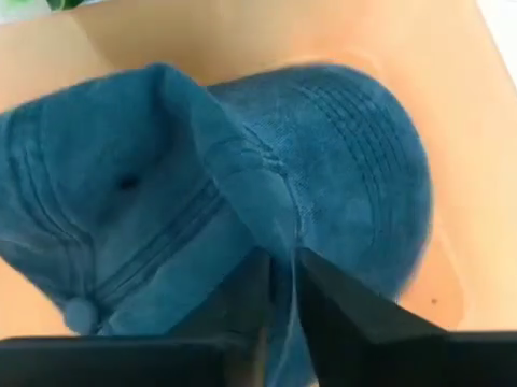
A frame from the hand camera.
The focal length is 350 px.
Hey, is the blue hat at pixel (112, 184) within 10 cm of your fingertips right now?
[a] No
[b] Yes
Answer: b
